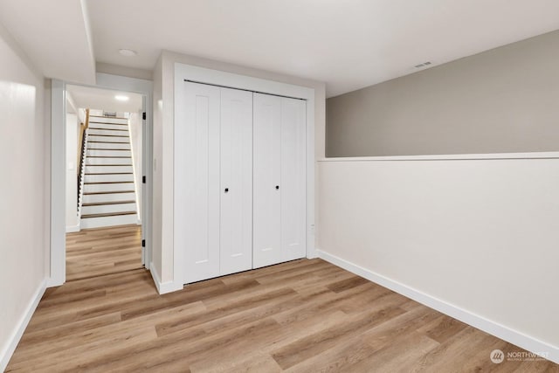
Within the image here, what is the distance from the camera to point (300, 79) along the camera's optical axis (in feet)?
11.3

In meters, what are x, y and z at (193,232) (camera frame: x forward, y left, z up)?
(2.87, 0.87, -0.47)

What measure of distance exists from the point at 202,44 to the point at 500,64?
105 inches

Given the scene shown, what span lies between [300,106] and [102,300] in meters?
2.89

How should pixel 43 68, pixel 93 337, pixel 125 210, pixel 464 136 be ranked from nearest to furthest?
pixel 93 337 → pixel 43 68 → pixel 464 136 → pixel 125 210

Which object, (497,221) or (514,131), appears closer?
(497,221)

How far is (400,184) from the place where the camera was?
107 inches

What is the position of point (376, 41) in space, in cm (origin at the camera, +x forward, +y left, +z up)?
(246, -84, 126)

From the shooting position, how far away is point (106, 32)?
227 cm

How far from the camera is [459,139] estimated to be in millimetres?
2857

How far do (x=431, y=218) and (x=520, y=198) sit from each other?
655mm

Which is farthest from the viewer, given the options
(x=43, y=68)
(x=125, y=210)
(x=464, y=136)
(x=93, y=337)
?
(x=125, y=210)

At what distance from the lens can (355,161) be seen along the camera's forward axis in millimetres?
3186

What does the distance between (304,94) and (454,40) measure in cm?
159

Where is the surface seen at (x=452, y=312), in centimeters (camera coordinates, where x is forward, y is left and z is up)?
(229, -140, -102)

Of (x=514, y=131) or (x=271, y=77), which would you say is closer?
(x=514, y=131)

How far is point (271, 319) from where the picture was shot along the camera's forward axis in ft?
7.34

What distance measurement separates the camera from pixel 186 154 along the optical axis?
2783 millimetres

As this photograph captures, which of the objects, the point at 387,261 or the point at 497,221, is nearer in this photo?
the point at 497,221

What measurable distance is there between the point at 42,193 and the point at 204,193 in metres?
1.47

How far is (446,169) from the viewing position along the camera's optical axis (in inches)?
92.4

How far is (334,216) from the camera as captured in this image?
350 centimetres

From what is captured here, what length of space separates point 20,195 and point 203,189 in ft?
4.54
